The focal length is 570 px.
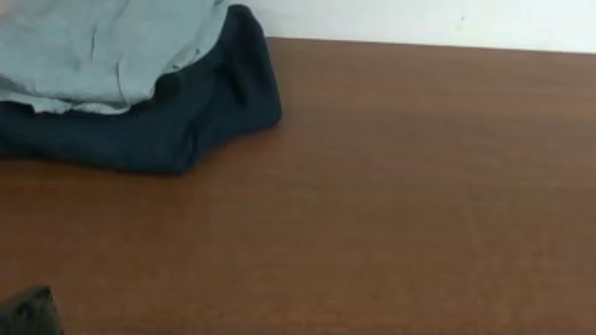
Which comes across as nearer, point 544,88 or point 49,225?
point 49,225

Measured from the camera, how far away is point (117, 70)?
0.41 metres

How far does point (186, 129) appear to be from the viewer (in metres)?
0.41

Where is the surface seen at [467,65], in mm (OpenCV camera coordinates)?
(177, -106, 573)

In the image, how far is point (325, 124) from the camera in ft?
1.55

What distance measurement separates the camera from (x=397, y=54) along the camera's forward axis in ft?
1.94

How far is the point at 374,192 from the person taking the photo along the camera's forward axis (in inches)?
15.73

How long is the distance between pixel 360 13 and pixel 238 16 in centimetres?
13.2

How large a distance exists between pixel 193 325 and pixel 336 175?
0.16 metres

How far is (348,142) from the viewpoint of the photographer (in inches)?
17.79

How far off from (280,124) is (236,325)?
203mm

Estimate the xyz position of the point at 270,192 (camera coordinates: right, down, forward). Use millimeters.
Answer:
(-18, 17, 399)

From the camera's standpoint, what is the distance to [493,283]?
1.088 feet

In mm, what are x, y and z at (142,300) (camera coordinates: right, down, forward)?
(-83, 71, 322)

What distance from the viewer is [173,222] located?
37.3 cm

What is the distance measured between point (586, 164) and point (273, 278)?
0.871ft

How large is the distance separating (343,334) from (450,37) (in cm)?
40.7

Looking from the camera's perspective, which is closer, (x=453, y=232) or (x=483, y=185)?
(x=453, y=232)

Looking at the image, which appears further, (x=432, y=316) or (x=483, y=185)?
(x=483, y=185)

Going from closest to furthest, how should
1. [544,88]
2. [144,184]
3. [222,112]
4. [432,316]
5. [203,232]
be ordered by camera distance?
1. [432,316]
2. [203,232]
3. [144,184]
4. [222,112]
5. [544,88]

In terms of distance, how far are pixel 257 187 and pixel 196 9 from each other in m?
0.17

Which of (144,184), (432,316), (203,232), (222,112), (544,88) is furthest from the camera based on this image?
(544,88)

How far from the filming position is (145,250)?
0.35 metres
